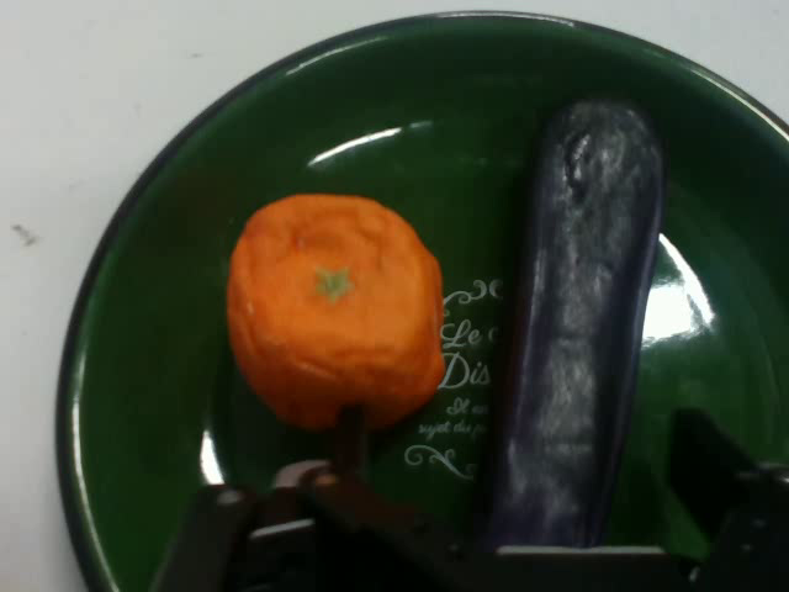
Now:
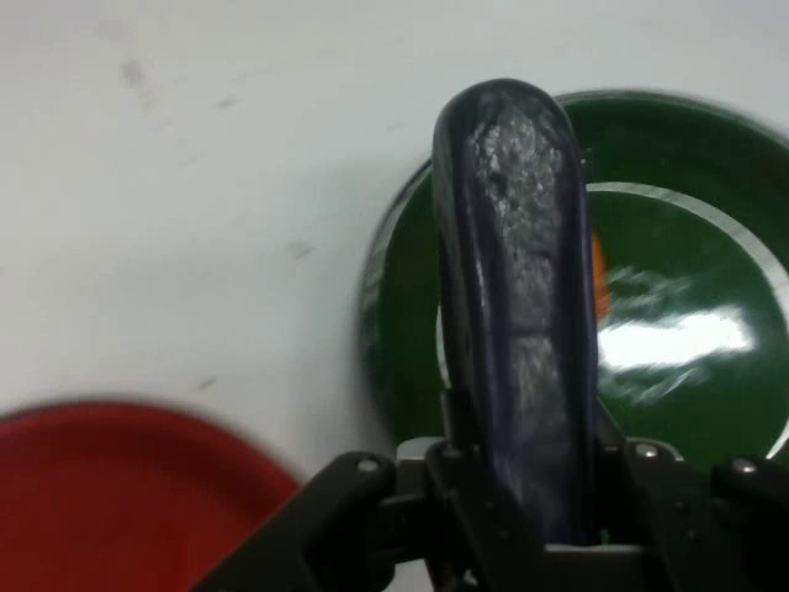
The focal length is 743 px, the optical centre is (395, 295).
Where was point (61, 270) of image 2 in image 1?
out of view
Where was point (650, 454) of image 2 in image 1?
on the gripper
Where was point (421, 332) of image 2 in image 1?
[169, 390]
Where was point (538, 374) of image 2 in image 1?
moved
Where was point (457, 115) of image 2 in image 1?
moved
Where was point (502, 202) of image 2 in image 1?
moved
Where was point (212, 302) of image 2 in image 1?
out of view
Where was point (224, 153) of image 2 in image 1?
out of view
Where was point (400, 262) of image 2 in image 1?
[137, 280]
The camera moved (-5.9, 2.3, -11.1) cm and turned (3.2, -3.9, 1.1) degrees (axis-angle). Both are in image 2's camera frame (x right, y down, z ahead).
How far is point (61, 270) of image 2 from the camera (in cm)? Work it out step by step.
In image 1: out of view, so can't triangulate
Estimated depth ~ 36.9 cm
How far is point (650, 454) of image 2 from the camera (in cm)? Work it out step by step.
In image 1: it moves with the camera, so can't triangulate
Estimated depth ~ 13.4 cm
